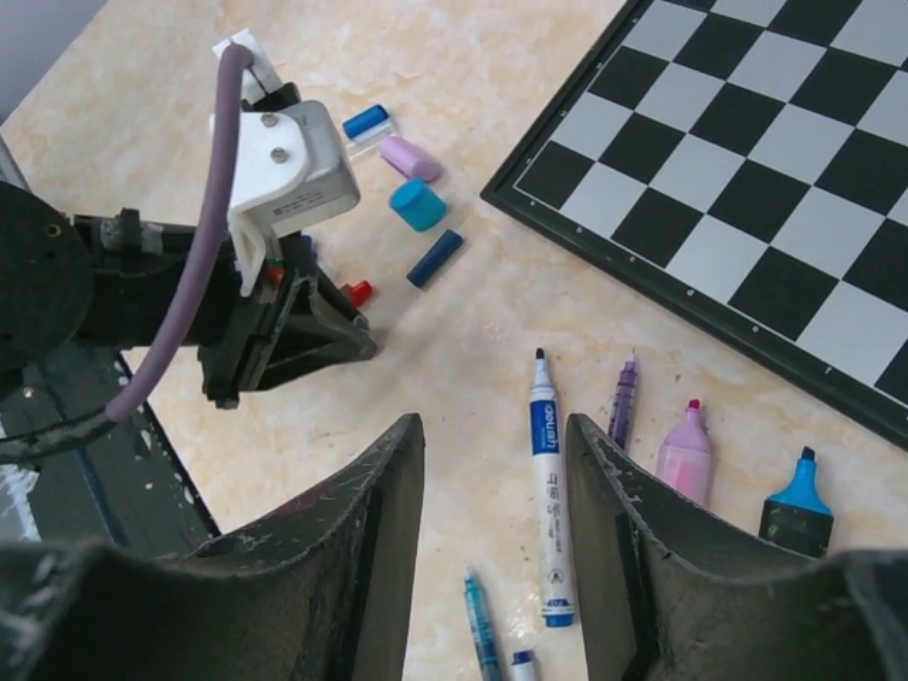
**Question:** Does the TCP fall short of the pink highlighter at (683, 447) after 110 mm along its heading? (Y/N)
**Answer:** N.

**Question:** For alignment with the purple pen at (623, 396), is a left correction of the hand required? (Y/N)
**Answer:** N.

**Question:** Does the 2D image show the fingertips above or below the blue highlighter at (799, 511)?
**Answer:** Above.

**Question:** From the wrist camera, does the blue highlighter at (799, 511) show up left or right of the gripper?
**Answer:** Right.

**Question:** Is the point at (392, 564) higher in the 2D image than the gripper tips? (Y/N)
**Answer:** N.

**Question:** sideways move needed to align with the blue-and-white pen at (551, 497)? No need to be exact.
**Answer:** Right by 23 mm.

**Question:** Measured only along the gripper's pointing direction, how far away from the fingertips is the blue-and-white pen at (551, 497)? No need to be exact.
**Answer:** 57 mm.

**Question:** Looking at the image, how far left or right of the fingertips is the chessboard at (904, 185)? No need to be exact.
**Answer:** Right by 182 mm.

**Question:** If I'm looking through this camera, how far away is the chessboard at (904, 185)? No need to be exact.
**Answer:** 276 mm.

